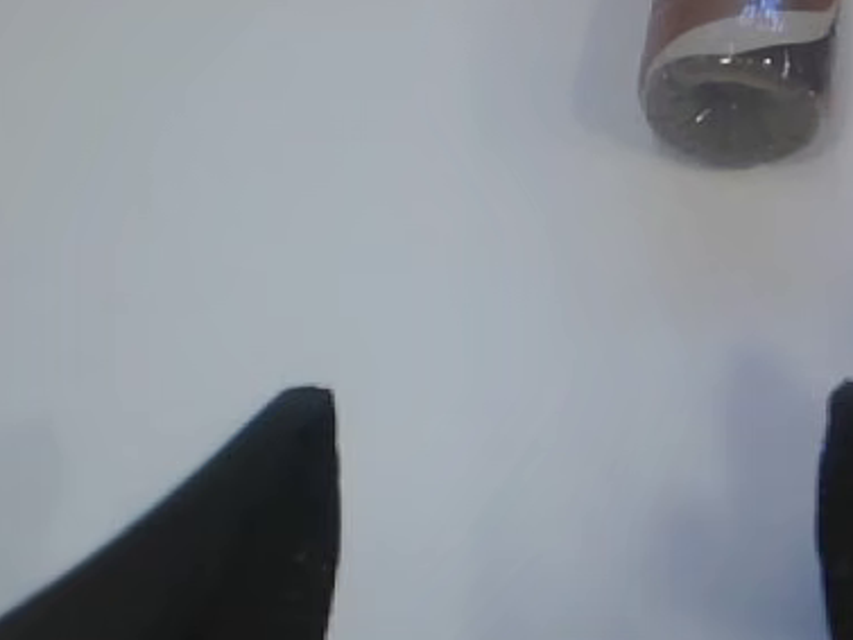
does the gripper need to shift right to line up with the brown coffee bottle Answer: Yes
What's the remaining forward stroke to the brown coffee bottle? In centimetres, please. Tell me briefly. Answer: 21.2 cm forward.
